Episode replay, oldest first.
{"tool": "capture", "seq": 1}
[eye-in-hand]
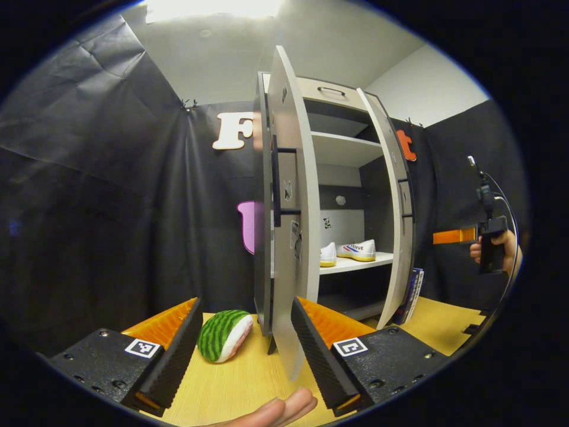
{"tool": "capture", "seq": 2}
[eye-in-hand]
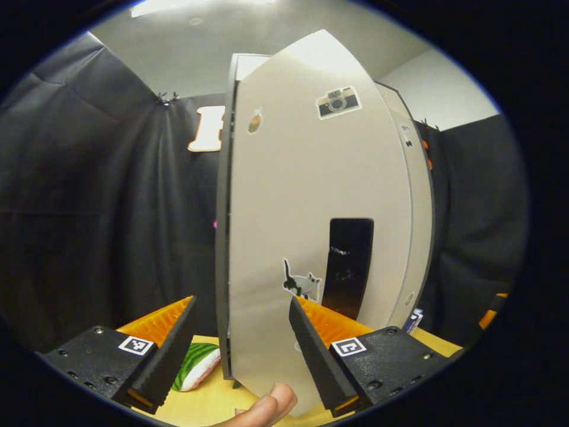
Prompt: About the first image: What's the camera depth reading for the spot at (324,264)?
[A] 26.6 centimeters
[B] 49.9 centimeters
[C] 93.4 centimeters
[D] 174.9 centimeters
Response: B

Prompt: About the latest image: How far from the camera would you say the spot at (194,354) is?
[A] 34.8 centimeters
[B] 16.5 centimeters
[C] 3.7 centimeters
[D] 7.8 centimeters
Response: A

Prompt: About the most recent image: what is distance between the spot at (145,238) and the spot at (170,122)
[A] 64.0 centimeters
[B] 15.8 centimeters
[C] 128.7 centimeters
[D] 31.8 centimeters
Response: A

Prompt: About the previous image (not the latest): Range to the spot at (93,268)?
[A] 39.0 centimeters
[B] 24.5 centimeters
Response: B

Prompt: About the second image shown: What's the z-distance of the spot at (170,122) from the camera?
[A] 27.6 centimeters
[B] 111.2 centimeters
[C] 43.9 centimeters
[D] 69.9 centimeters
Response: D

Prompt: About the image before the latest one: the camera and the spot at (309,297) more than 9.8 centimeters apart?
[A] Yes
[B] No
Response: A

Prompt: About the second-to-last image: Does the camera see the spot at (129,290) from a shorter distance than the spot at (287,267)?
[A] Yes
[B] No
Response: B

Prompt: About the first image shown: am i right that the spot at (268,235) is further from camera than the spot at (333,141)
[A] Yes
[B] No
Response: B

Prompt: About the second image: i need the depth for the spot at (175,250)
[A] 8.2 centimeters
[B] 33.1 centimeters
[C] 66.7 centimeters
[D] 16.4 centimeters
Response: C

